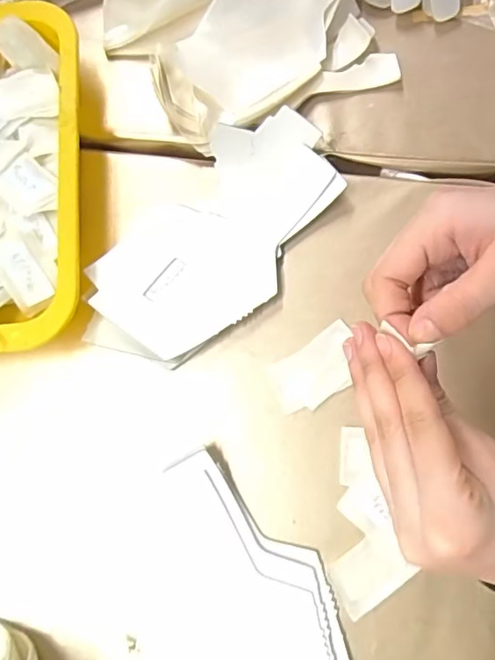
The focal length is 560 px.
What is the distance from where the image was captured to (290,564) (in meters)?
0.37

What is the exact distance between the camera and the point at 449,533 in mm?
216

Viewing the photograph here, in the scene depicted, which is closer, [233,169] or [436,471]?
[436,471]

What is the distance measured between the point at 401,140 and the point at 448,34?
0.10 m

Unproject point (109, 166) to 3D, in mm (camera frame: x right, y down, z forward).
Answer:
(-104, -128, 437)

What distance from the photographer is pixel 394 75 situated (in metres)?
0.40

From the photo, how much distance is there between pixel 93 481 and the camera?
403mm

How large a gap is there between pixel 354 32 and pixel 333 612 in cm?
40.3

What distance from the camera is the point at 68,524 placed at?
399 millimetres

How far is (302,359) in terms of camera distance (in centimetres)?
38.6

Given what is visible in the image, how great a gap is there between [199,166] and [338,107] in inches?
4.57

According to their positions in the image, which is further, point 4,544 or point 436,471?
point 4,544

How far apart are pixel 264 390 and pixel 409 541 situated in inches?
6.75

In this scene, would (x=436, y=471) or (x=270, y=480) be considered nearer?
(x=436, y=471)

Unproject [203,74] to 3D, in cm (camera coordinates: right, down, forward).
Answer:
(-3.2, -19.3, 40.9)

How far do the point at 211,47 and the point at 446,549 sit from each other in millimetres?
367

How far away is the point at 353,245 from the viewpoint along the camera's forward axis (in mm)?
399

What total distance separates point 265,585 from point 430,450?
0.19 meters

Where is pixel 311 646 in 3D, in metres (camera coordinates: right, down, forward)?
(0.041, 0.186, 0.357)

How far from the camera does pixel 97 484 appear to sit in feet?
1.32

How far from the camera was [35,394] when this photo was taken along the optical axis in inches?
16.43
